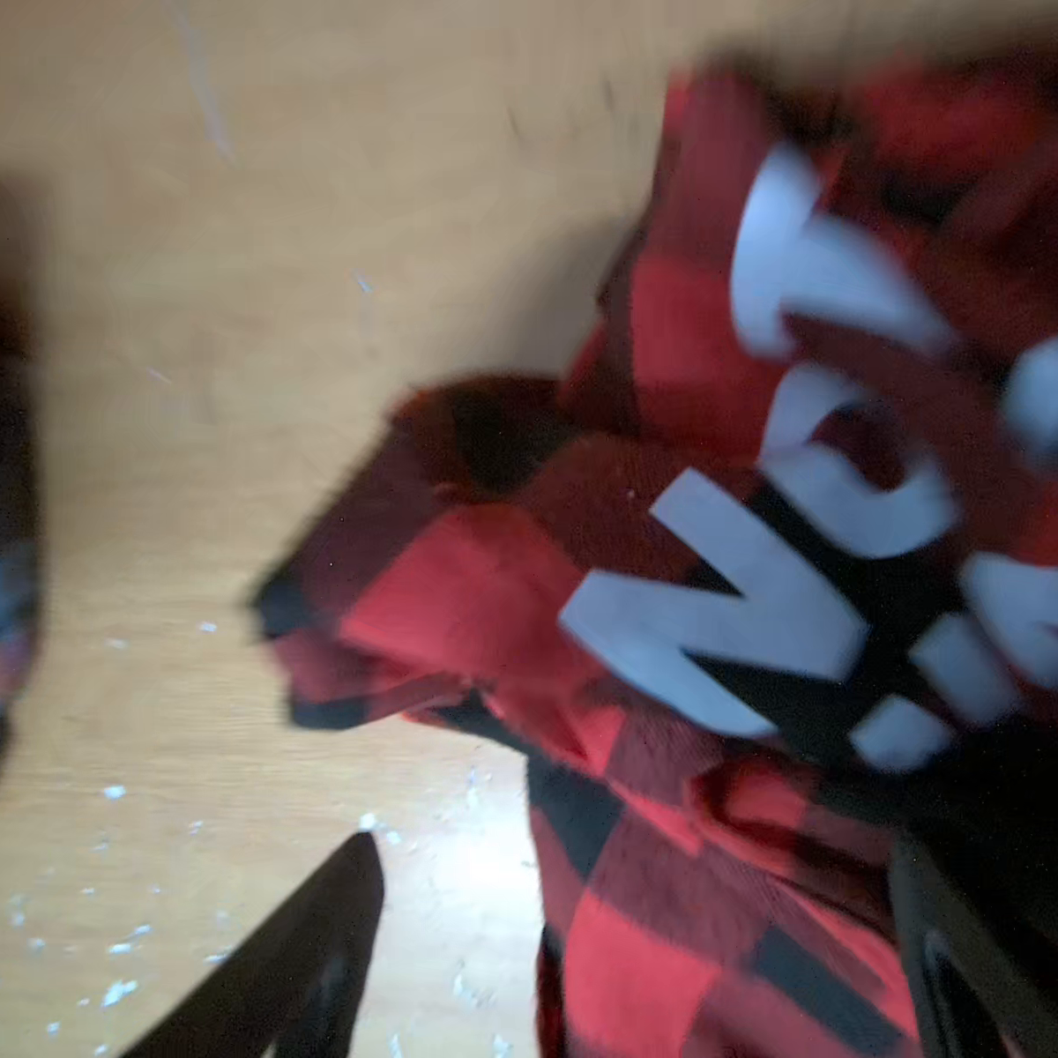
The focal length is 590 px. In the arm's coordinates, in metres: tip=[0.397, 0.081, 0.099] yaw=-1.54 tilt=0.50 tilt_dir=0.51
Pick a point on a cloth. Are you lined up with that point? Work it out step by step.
Cloth: pixel (920, 346)
Spot straight below the gripper: (679, 696)
Error right in the picture ≈ 0.047 m
Error up in the picture ≈ 0.076 m
Picture right, in the arm's axes = (cos(yaw), sin(yaw)) = (cos(-1.54), sin(-1.54)) = (0.031, -1.000)
Picture up, in the arm's axes = (-sin(yaw), cos(yaw)) = (1.000, 0.031)
Move = error right × picture right + error up × picture up = 0.047 × (0.031, -1.000) + 0.076 × (1.000, 0.031) = (0.077, -0.045) m
New position = tip + move = (0.397, 0.081) + (0.077, -0.045) = (0.474, 0.036) m
Distance to move = √(0.077² + (-0.045)²) = 0.089 m
Lined up (within 0.02 m)? 0.089 ≥ 0.02, so no
